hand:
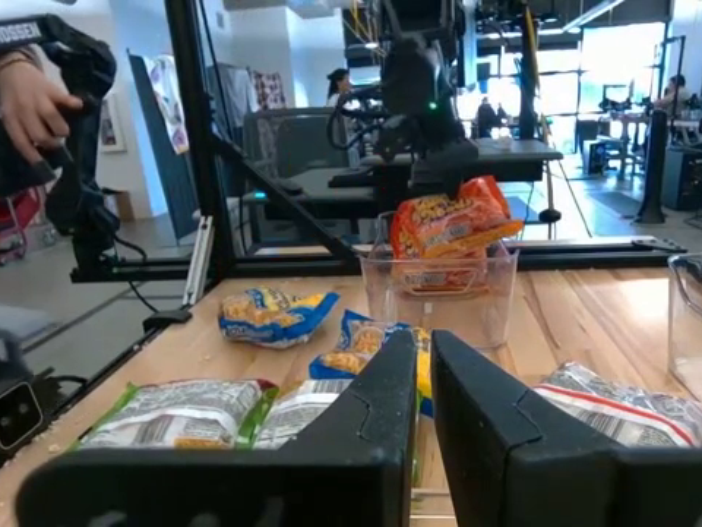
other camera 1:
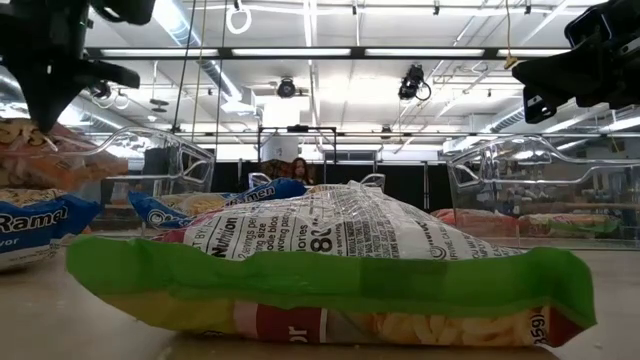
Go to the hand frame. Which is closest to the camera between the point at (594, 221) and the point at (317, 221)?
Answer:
Going with the point at (317, 221).
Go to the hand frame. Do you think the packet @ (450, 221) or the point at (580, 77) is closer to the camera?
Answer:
The packet @ (450, 221) is closer.
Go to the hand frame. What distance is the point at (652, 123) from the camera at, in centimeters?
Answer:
Somewhere near 393.0 cm.
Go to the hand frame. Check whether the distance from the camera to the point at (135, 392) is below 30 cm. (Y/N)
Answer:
N
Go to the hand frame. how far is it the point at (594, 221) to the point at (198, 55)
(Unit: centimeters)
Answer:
They're about 381.1 cm apart.
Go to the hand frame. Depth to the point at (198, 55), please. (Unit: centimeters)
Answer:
Its depth is about 71.6 cm.
